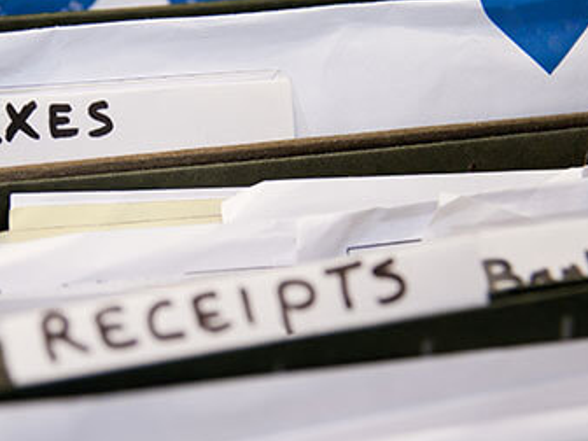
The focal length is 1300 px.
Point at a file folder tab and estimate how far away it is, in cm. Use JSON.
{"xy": [238, 312], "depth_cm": 15.8}
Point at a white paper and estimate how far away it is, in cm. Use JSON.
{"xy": [67, 265], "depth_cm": 18.1}
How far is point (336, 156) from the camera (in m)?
0.198
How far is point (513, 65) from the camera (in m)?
0.218
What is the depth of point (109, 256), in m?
0.182
